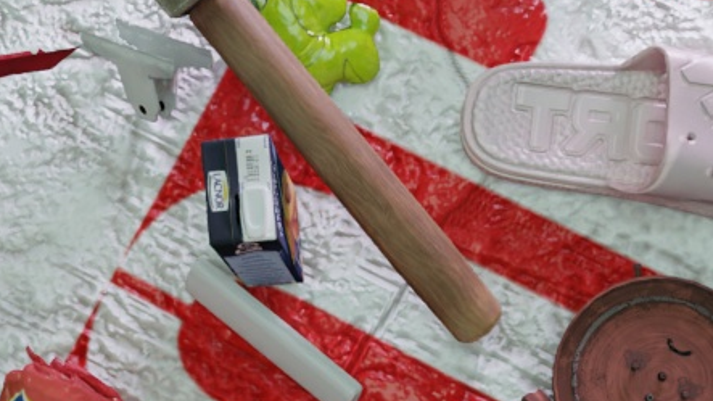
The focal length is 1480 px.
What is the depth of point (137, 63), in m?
0.896
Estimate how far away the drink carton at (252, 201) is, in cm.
86.5
